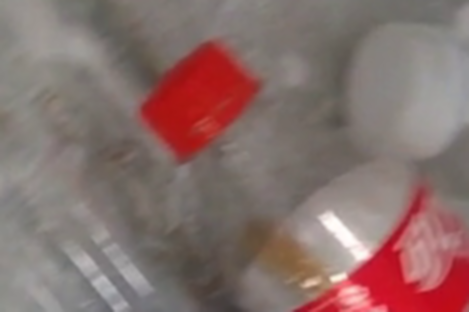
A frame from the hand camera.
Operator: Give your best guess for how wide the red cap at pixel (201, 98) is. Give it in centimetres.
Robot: Approx. 2.9 centimeters
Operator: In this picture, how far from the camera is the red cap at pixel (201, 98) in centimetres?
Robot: Approx. 20.4 centimeters
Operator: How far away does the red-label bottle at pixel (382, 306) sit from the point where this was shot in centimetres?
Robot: Approx. 20.3 centimeters
